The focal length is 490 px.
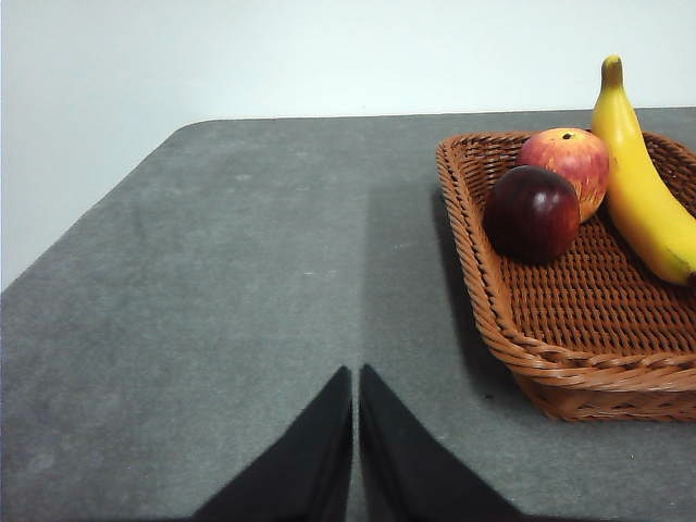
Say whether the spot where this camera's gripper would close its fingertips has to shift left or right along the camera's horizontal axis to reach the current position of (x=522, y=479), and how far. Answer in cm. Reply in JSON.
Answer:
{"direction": "right", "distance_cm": 7.5}

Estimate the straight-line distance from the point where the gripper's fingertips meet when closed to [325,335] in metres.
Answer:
0.194

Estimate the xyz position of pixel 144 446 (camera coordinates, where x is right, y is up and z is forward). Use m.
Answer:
(-0.107, -0.093, 0.250)

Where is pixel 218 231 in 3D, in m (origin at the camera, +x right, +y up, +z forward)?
(-0.122, 0.027, 0.435)

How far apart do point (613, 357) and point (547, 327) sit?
0.282 feet

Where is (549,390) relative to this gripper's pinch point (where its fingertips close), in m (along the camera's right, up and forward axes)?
(0.091, -0.032, 0.113)

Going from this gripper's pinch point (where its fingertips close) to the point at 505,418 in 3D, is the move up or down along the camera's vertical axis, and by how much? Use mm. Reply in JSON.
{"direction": "down", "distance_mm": 51}

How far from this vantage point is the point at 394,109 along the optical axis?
27.60 inches

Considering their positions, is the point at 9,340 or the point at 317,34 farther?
the point at 317,34

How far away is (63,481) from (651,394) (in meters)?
0.275

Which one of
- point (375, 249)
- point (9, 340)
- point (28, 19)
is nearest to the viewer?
point (9, 340)

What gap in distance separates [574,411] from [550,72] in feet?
1.864

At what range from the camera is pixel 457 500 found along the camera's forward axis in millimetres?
69

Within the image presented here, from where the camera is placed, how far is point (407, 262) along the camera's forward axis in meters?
0.382

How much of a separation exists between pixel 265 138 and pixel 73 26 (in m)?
0.291

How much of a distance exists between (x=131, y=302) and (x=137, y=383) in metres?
0.083

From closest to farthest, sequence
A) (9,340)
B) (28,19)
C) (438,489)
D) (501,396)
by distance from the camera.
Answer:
(438,489) < (501,396) < (9,340) < (28,19)

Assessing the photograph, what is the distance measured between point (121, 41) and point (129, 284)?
0.448m

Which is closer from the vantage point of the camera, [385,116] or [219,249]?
[219,249]

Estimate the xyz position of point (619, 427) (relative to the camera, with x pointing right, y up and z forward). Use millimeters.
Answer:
(132, -83, 249)

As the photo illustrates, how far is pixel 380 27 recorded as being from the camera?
648 mm

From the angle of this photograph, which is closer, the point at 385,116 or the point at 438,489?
the point at 438,489

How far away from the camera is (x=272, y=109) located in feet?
2.298

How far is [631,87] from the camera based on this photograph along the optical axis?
687 mm

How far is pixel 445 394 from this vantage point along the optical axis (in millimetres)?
271

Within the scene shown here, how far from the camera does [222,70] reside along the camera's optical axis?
2.215 ft

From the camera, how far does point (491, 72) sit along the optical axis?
676 millimetres
